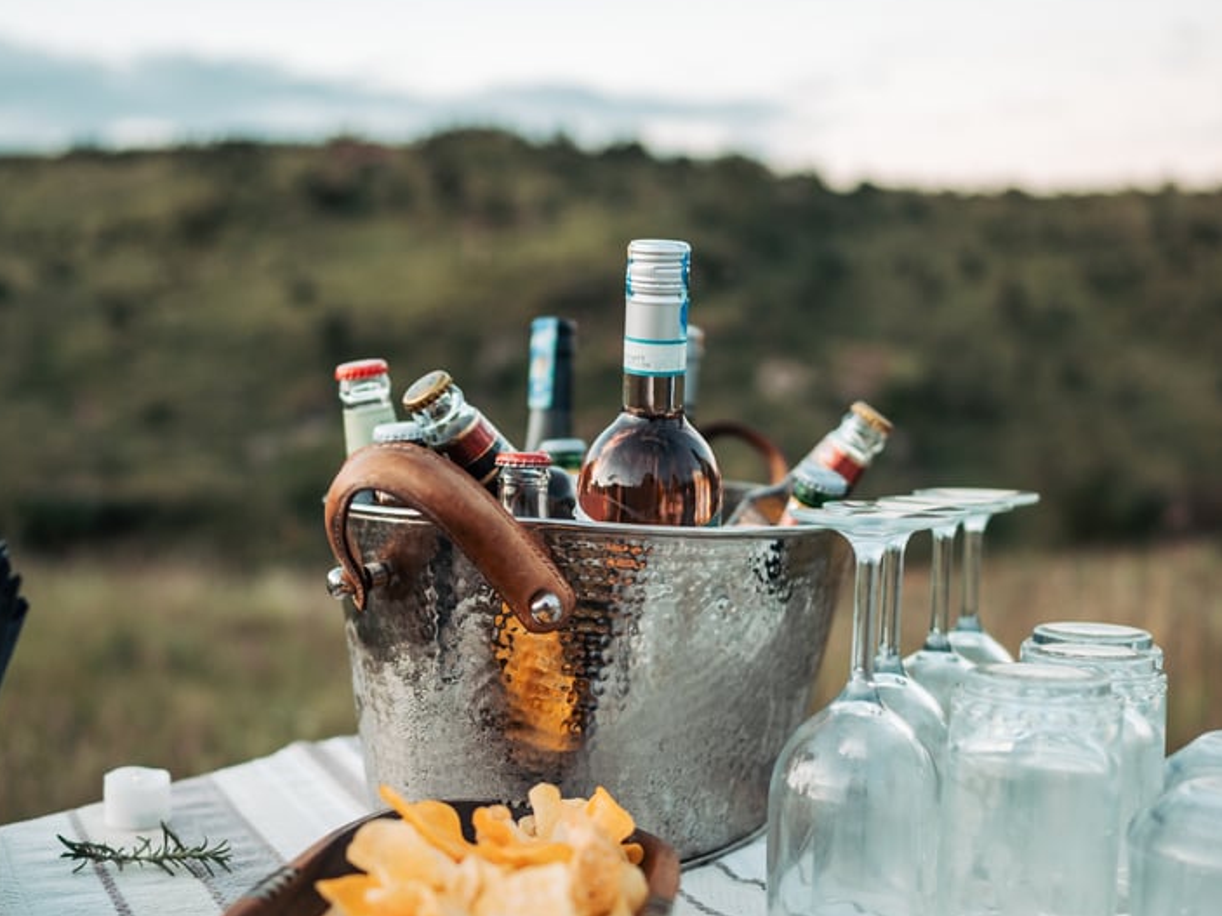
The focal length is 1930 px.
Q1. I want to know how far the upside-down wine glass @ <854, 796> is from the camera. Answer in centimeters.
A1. Maybe 103.8 centimeters.

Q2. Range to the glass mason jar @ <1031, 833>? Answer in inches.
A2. It's 40.9 inches away.

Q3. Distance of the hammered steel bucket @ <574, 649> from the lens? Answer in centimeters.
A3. It's about 110.8 centimeters away.

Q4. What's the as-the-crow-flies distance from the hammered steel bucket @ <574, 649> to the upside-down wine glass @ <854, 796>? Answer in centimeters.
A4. About 18.6 centimeters.

